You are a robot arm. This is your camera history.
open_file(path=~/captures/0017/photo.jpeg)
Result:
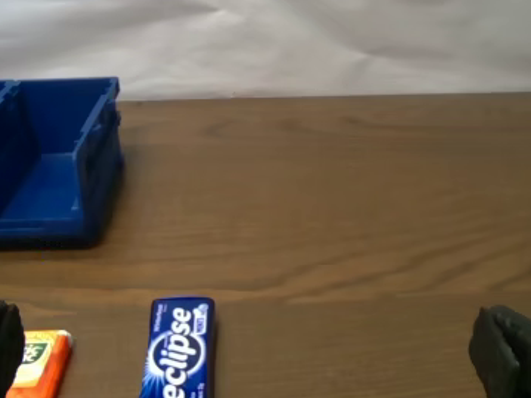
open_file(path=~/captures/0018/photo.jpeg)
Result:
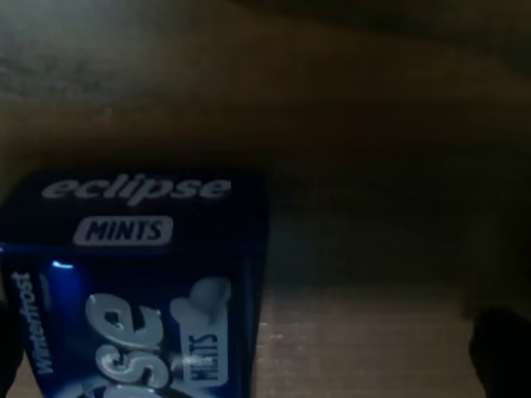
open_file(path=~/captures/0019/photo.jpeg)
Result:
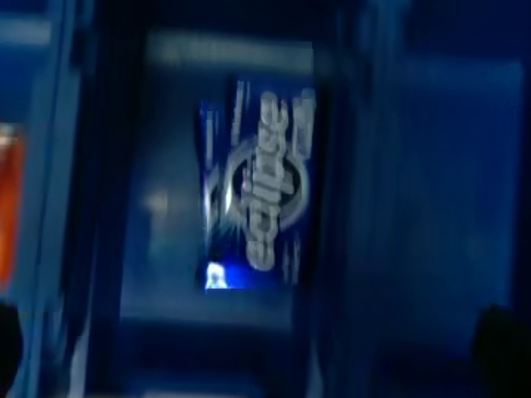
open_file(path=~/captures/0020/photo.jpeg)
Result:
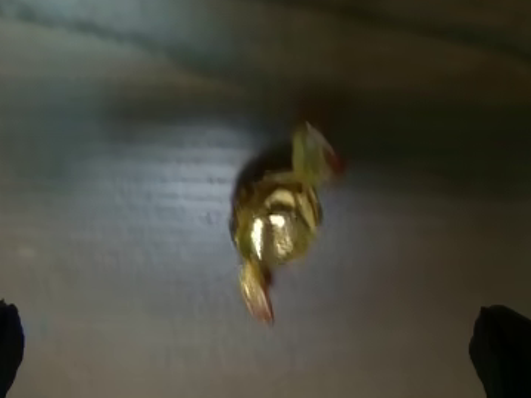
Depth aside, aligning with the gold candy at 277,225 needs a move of 0.005 metres right and 0.004 metres up.
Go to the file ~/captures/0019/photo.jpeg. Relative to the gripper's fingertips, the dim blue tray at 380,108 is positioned 0.038 metres right, 0.017 metres up and 0.065 metres forward.
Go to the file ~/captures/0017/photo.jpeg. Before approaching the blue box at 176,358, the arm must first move 0.043 metres left and 0.145 metres down.
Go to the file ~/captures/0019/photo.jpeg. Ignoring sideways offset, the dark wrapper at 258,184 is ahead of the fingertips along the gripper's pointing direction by 0.076 metres.
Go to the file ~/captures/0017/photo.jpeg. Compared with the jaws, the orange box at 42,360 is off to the left.
